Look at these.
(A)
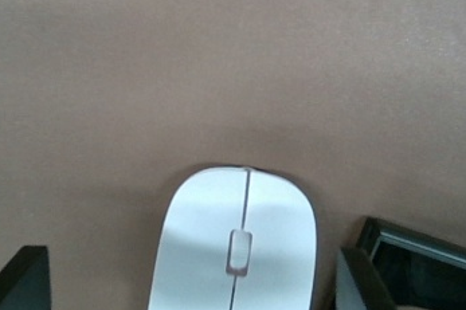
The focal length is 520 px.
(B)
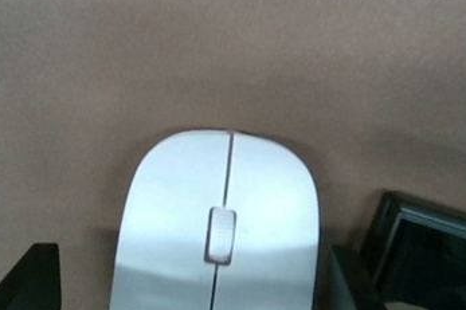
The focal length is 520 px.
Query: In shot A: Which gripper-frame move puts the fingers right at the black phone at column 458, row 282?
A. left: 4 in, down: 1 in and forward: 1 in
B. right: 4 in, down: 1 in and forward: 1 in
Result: B
